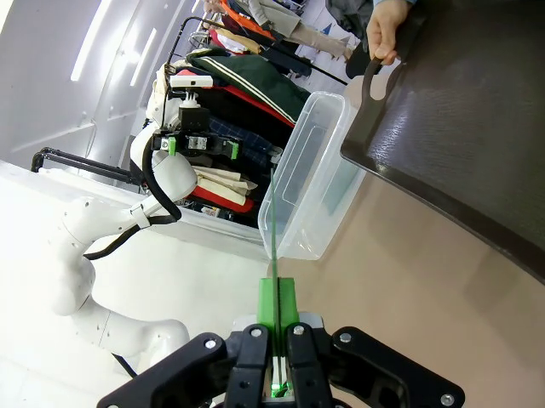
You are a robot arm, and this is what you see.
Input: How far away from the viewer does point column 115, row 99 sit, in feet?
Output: about 13.0 feet
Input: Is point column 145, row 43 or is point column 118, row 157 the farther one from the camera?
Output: point column 118, row 157
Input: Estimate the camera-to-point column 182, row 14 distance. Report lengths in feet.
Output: about 17.6 feet
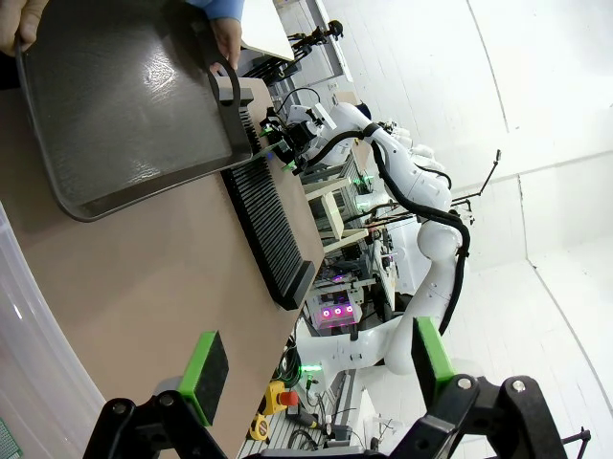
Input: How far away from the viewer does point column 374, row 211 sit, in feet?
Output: about 8.5 feet
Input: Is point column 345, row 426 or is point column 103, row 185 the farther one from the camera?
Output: point column 345, row 426
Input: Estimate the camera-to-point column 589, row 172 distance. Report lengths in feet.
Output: about 11.8 feet
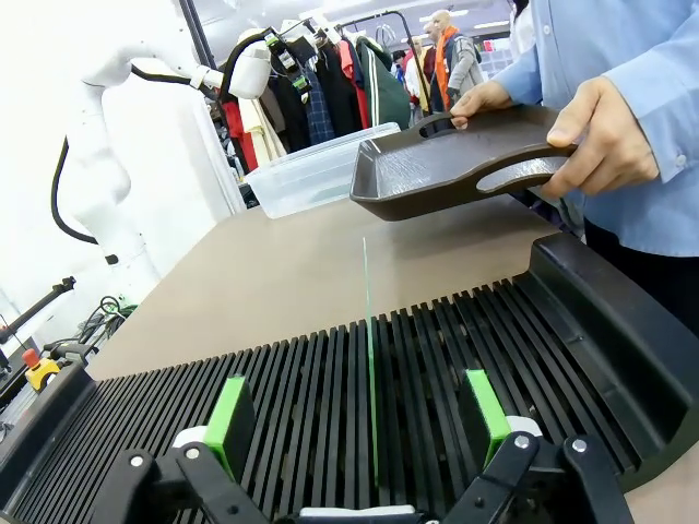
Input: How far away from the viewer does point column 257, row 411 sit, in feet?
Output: about 0.8 feet
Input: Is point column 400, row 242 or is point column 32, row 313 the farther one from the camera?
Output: point column 32, row 313
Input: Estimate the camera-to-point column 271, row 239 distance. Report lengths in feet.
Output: about 2.2 feet
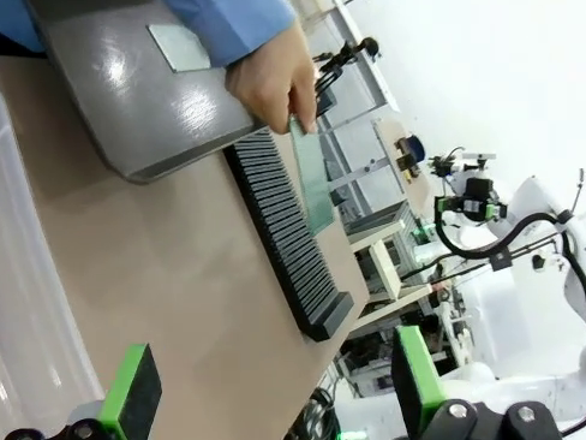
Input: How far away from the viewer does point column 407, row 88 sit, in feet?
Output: about 13.6 feet
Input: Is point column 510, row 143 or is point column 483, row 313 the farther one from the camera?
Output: point column 510, row 143
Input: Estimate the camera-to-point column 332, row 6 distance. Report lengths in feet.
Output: about 13.4 feet
